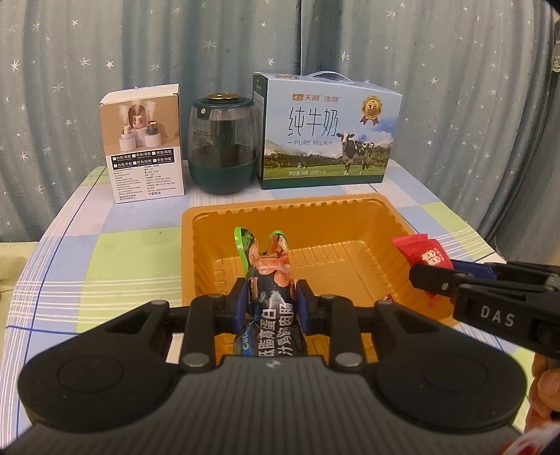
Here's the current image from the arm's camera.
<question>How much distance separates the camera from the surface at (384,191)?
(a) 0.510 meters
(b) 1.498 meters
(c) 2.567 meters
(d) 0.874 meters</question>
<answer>(a)</answer>
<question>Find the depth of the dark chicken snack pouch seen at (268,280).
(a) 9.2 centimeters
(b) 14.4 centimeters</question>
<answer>(b)</answer>
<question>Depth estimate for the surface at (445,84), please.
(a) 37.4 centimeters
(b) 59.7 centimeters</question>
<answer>(b)</answer>
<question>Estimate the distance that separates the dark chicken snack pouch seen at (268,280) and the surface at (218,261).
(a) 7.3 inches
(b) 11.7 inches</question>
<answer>(a)</answer>
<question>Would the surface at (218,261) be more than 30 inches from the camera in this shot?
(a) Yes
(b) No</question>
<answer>(b)</answer>
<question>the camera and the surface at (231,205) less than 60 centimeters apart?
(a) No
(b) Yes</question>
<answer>(b)</answer>
